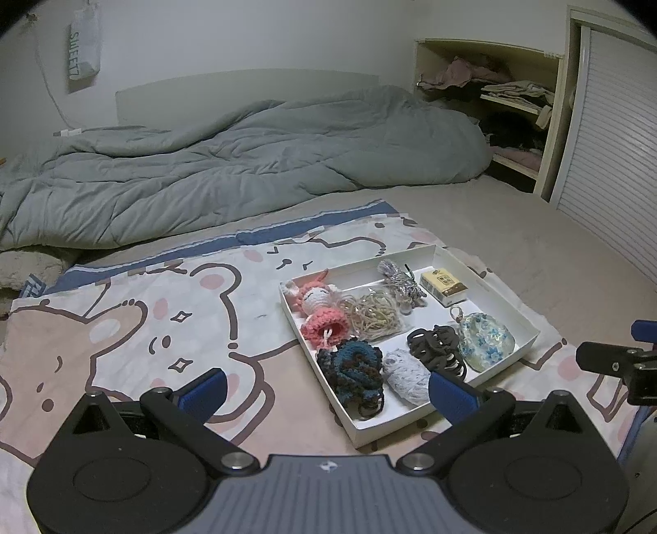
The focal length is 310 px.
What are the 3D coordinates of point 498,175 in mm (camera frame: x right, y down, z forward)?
(740, -545, 1105)

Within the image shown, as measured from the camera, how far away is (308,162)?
81.0 centimetres

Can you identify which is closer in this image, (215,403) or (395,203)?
(215,403)

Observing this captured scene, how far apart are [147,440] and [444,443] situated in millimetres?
74

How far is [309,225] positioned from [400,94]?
0.900 m

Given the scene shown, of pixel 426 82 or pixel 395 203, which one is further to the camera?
pixel 426 82

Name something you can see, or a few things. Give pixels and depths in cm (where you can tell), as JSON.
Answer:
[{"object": "blue-flecked clear pouch", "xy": [487, 343]}, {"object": "white tray", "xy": [505, 309], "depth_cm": 43.6}, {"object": "cartoon bear blanket", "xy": [136, 329], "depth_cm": 42.9}, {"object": "crochet doll", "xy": [318, 302], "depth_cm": 43.9}, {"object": "hanging bag", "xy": [84, 49]}, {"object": "small yellow box", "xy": [444, 286], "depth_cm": 49.1}]

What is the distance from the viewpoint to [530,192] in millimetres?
972

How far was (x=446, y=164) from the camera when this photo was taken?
97.7cm

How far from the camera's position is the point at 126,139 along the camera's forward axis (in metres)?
0.752

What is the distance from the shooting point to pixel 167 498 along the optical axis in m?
0.044

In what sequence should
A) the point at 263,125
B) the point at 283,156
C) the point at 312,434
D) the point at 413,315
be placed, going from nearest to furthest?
the point at 312,434
the point at 413,315
the point at 283,156
the point at 263,125

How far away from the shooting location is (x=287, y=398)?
359 millimetres

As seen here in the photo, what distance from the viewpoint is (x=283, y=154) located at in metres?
0.794

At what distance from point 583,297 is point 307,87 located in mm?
1260

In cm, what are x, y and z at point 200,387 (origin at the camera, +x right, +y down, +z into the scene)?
(-5.1, 3.5, 11.1)

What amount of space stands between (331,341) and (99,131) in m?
1.052

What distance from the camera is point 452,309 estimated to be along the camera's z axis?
48.5cm
